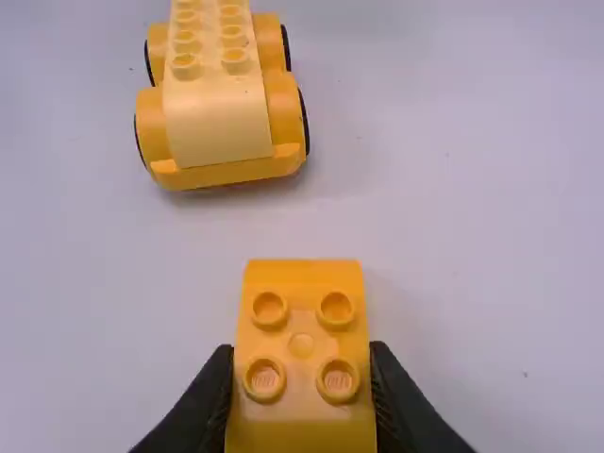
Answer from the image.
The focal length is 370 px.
Question: ok so the yellow-orange four-stud block at [302, 330] and the point at [333, 243], which one is further away from the camera in this shot
Answer: the point at [333, 243]

Question: depth from camera for the point at [515, 268]
Answer: 12.1 centimetres

Question: At what distance from the camera does the point at [202, 325] appear?
Answer: 11.2 centimetres

Question: Tell me how far into the scene the point at [371, 24] sits, measured from the camera.
Answer: 21.6 centimetres

Question: In terms of distance to the camera, which is greater: the point at [121, 238] or the point at [371, 86]?
Answer: the point at [371, 86]

Question: Looking at this photo, what's the depth of the point at [142, 36]?
Answer: 21.5 centimetres

Question: What is the direct line distance between the yellow-orange four-stud block at [302, 330] and the point at [371, 24]?
Answer: 19.8 centimetres

Question: How far is the point at [202, 325] to the point at [121, 238]?
Answer: 4.7 centimetres

